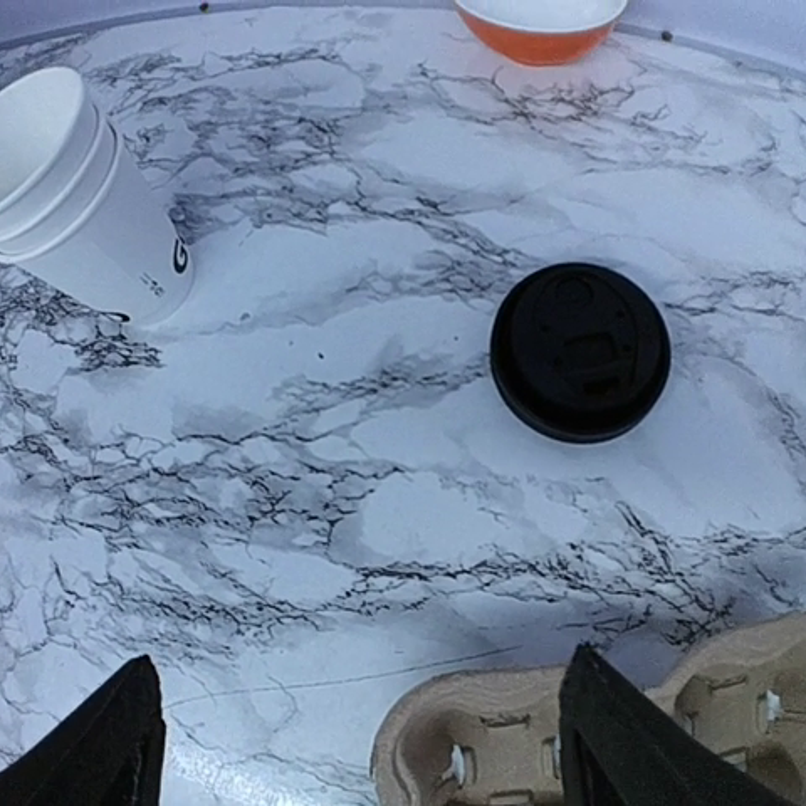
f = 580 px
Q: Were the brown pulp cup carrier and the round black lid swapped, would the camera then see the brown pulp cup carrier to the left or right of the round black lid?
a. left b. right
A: a.
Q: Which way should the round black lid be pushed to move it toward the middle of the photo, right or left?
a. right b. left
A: b.
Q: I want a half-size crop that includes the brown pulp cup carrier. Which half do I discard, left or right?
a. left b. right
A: a.
